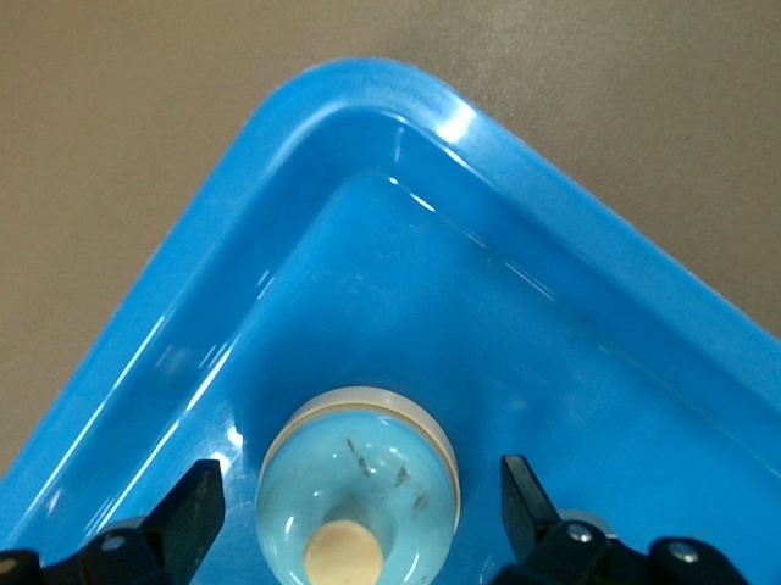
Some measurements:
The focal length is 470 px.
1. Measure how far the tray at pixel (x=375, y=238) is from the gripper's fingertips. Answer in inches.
3.1 inches
